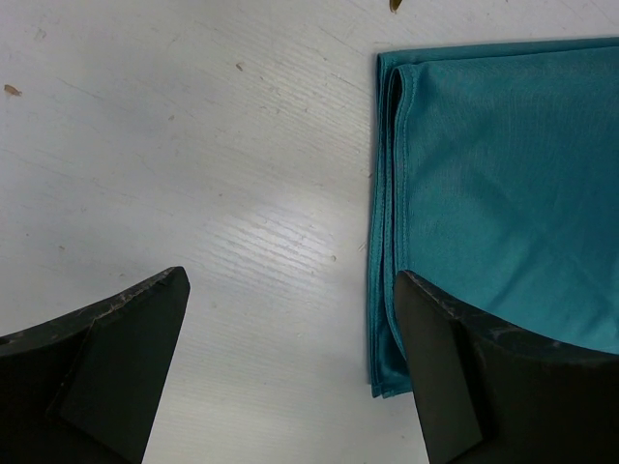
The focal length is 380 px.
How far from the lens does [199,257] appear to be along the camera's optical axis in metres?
0.221

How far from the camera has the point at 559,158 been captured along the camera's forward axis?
0.249 metres

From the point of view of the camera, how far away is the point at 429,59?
0.209m

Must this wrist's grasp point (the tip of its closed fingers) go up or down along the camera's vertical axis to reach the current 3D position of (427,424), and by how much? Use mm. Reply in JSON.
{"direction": "down", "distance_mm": 39}

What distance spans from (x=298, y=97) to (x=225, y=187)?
63mm

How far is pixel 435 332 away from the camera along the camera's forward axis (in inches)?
4.04

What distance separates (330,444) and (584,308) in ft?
0.747

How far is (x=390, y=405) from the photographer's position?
291 mm

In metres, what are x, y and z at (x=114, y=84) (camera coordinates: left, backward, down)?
(0.091, -0.183, -0.074)

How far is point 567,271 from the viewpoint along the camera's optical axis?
0.928ft

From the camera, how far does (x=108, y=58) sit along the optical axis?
0.179 metres

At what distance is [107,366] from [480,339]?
8.7 centimetres

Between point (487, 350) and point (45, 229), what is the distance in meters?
0.213

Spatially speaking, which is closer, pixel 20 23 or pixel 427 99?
pixel 20 23

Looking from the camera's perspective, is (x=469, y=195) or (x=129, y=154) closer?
(x=129, y=154)

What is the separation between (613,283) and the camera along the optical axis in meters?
0.296

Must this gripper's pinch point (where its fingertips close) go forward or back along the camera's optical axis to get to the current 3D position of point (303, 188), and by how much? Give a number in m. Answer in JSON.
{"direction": "forward", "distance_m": 0.071}

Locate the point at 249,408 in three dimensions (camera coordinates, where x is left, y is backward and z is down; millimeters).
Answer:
(37, -264, 121)

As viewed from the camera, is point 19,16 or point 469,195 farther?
point 469,195

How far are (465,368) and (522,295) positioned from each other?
0.236 m

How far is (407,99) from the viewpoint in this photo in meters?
0.212

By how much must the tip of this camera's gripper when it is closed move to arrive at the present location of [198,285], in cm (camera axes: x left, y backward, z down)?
(5.6, -7.7, 1.3)

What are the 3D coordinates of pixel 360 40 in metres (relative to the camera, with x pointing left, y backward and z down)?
(-0.031, -0.200, -0.104)

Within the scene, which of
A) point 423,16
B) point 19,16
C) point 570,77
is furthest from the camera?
point 570,77

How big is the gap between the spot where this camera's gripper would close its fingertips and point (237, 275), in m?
0.087

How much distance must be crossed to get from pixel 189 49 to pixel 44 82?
69 millimetres

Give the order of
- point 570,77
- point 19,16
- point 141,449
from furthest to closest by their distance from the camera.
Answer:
1. point 570,77
2. point 19,16
3. point 141,449
